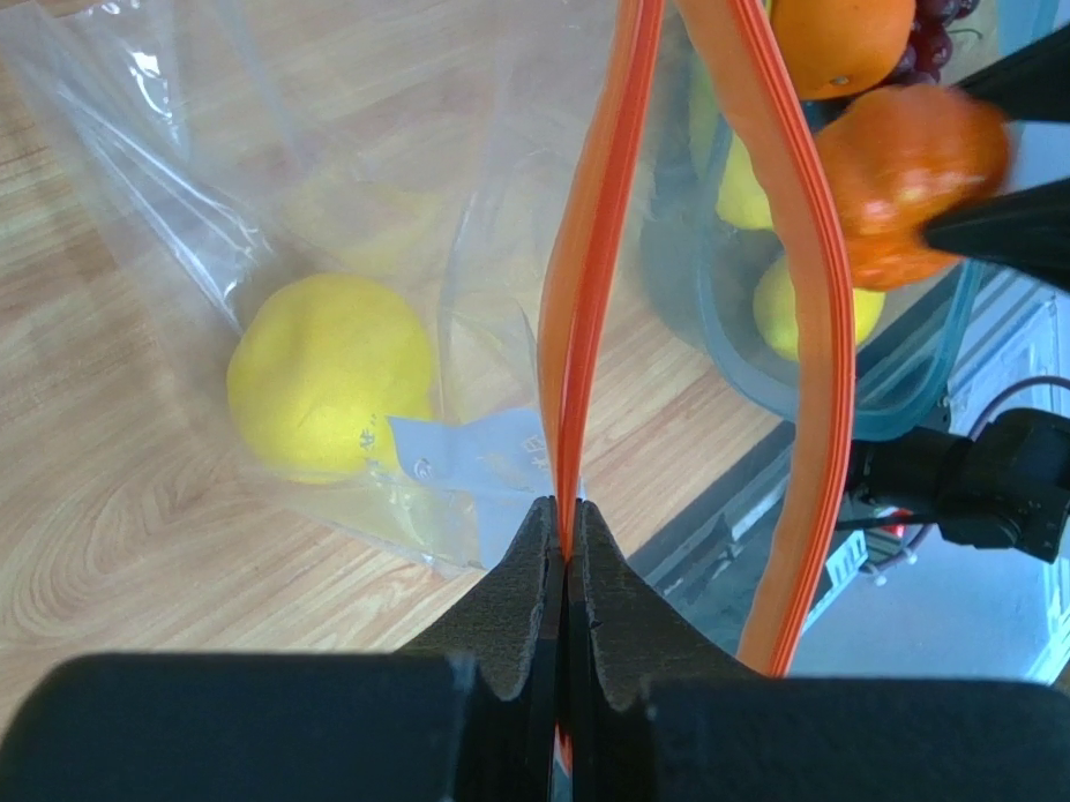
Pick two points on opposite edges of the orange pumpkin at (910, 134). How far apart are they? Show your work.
Physical span ≈ 5.1 cm
Opposite edges: (894, 86), (937, 213)
Apparent span = √((937 − 894)² + (213 − 86)²) = 134 px
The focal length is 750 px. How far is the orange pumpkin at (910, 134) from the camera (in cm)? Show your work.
Depth = focal length × physical span / apparent span = 750 × 5.1 / 134 = 28.5 cm
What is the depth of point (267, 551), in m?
0.310
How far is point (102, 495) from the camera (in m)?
0.269
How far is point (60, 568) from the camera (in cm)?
26.6
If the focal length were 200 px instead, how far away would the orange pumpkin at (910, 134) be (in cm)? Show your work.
Depth = focal length × physical span / apparent span = 200 × 5.1 / 134 = 7.6 cm
